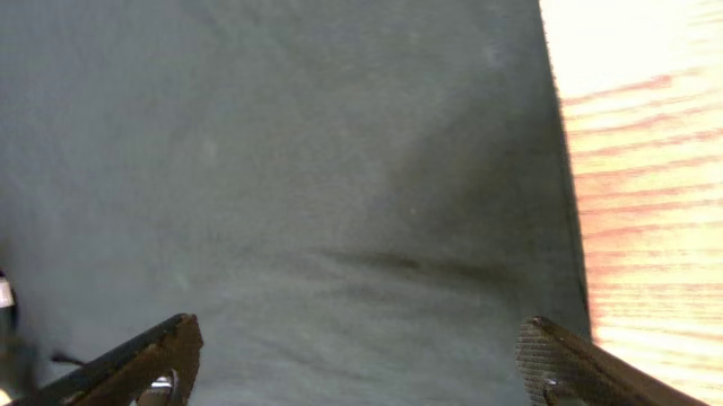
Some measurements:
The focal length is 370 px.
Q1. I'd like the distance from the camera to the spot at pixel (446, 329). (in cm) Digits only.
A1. 22.4

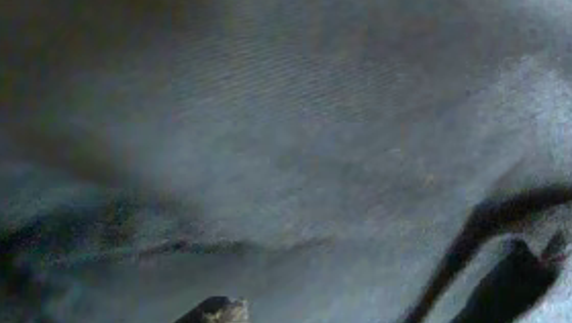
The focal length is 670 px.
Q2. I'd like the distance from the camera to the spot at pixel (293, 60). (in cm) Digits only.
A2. 12.0

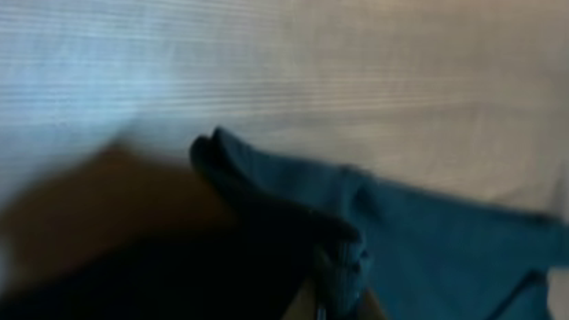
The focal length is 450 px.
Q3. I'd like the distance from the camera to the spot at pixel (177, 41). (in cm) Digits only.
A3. 25.1

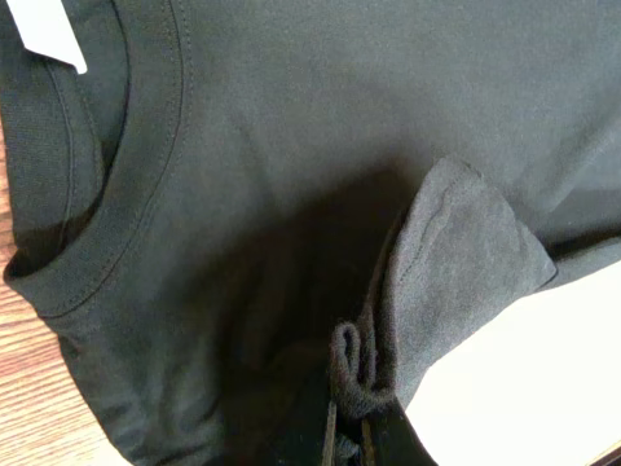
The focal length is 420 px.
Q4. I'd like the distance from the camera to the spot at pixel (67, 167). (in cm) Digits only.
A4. 17.0

